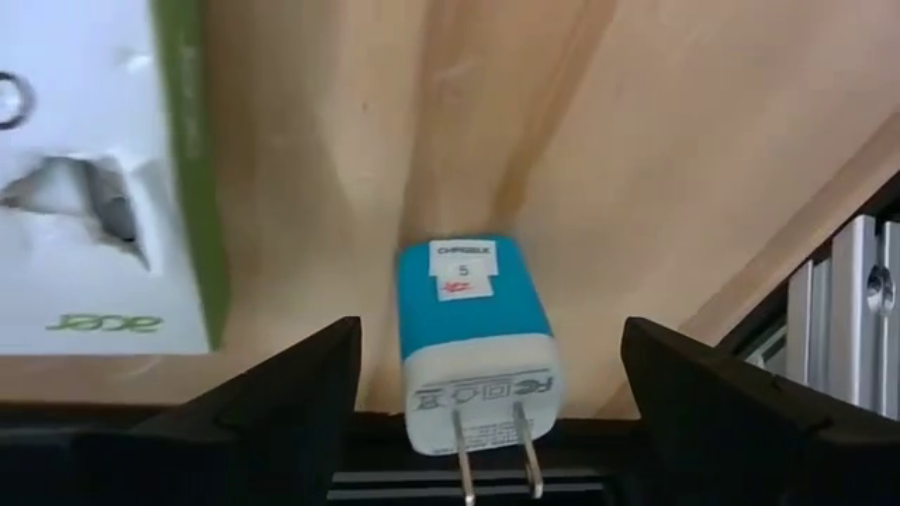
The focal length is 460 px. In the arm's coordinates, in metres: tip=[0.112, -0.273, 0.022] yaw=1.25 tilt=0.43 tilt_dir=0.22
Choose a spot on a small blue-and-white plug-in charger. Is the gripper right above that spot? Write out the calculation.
Small blue-and-white plug-in charger: at (473, 340)
Spot straight below the gripper: (496, 336)
Gap right in the image ≈ -0.010 m
Gap up in the image ≈ 0.019 m
Image right, in the arm's axes = (cos(yaw), sin(yaw)) = (cos(1.25), sin(1.25)) = (0.315, 0.949)
Image up, in the arm's axes = (-sin(yaw), cos(yaw)) = (-0.949, 0.315)
Move = gap right · image right + gap up · image up = -0.010 · (0.315, 0.949) + 0.019 · (-0.949, 0.315) = (-0.021, -0.004) m
New position = tip + move = (0.112, -0.273) + (-0.021, -0.004) = (0.091, -0.277) m
Length of the move = √((-0.021)² + (-0.004)²) = 0.021 m
Lined up (within 0.02 m)? 0.021 ≥ 0.02, so no
